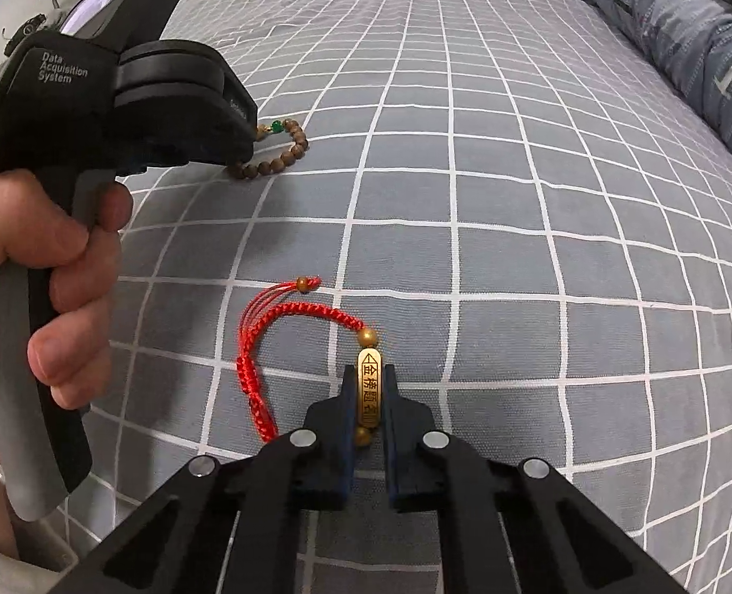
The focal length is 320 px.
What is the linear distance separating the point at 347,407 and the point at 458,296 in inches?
2.71

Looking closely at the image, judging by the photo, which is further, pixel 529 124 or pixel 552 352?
pixel 529 124

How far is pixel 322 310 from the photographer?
12.8 centimetres

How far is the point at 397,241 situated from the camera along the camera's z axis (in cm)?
14.4

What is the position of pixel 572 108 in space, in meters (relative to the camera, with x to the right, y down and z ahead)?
(0.173, -0.160, 0.198)

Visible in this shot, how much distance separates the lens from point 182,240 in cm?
15.5

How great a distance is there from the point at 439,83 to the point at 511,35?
24.4cm

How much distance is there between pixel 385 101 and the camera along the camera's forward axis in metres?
0.203

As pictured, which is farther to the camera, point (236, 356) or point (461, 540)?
point (236, 356)

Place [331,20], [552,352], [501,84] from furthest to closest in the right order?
[331,20]
[501,84]
[552,352]

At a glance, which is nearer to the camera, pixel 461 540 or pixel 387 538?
pixel 461 540

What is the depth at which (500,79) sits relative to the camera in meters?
0.222

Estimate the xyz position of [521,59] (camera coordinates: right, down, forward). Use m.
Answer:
(0.169, -0.262, 0.253)

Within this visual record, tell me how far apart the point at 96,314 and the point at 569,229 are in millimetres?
209

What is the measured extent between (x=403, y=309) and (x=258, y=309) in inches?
2.39

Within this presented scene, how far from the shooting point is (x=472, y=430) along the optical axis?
0.348ft

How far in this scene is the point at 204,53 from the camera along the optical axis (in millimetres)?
69

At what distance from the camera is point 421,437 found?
0.074 m

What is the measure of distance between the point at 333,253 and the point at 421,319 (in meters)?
0.049

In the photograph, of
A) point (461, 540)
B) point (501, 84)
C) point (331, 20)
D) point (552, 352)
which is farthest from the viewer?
point (331, 20)

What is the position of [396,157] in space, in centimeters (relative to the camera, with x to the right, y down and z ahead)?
(1.7, -7.9, 17.1)

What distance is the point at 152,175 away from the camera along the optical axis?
19.1 centimetres

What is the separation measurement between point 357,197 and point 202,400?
0.119m
